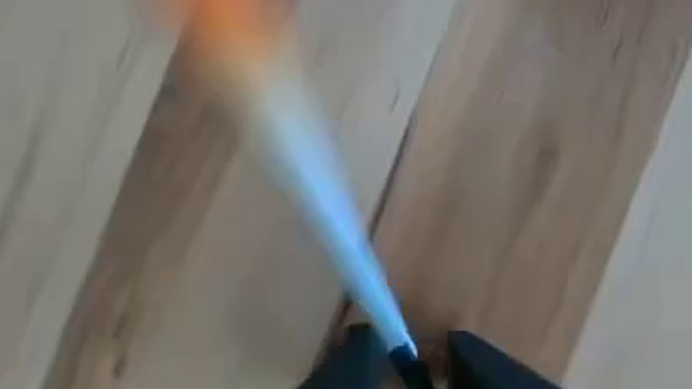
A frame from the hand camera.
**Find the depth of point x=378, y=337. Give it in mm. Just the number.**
97

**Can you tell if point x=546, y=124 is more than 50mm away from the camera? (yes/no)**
yes

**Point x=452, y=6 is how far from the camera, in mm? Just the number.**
104

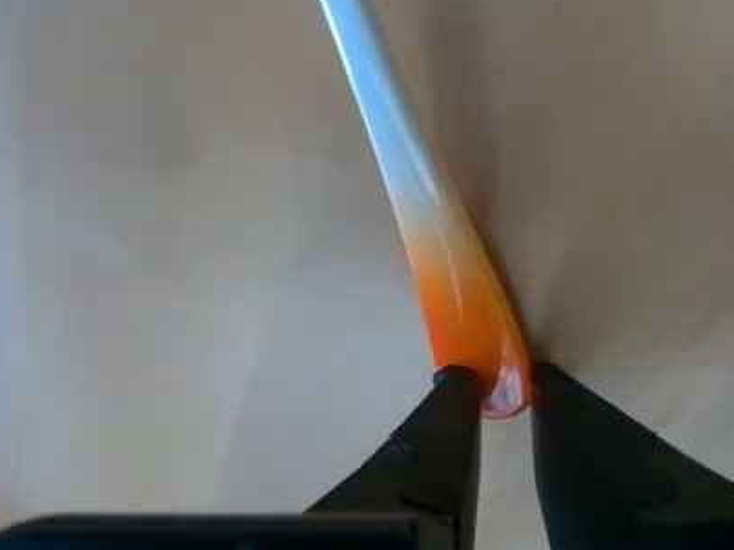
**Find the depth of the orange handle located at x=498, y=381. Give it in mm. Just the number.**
95

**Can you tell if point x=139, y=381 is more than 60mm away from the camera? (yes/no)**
yes

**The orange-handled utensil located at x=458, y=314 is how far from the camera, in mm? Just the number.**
89

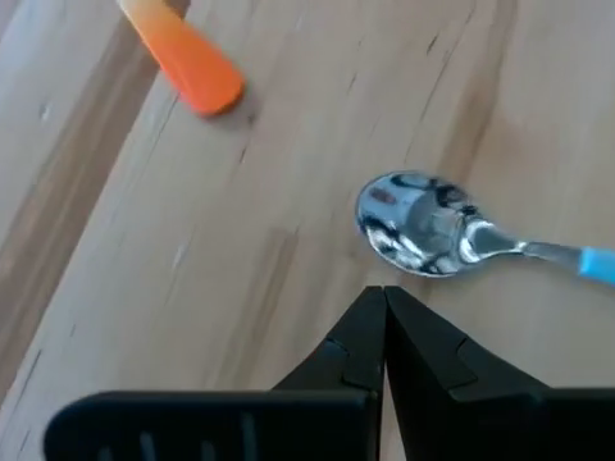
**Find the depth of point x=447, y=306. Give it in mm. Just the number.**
112

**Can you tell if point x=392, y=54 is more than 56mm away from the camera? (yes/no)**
yes

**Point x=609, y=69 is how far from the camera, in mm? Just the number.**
122

